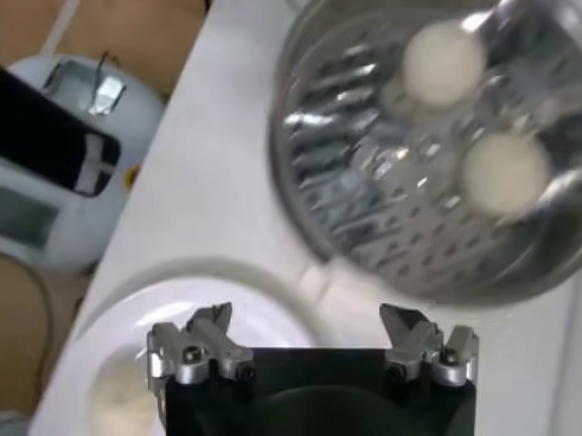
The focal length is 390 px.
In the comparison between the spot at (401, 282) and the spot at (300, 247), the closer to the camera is the spot at (401, 282).
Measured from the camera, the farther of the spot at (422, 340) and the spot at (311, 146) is the spot at (311, 146).
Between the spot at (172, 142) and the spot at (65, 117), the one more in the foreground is the spot at (172, 142).
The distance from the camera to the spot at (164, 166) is 503 mm.
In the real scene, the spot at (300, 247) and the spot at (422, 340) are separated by 337 mm, point to point.
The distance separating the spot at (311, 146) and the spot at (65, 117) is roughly 779 mm.
